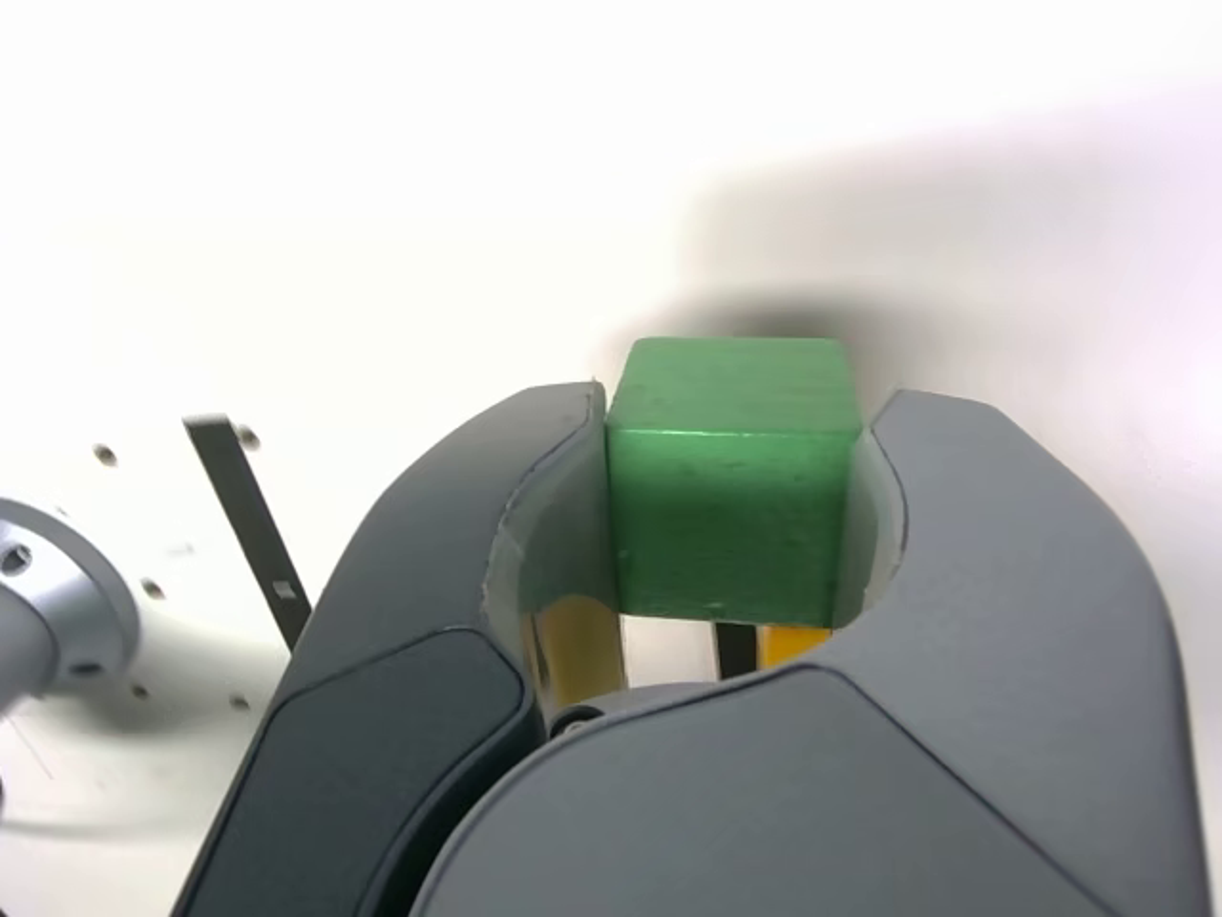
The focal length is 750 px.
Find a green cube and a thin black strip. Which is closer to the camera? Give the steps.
Green cube: pixel (732, 430), depth ≈ 10.8 cm
Thin black strip: pixel (214, 438), depth ≈ 28.4 cm
Depths: 10.8 < 28.4
Closer to the camera: green cube
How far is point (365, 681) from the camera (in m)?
0.07
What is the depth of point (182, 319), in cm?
26.2
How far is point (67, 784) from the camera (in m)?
0.40
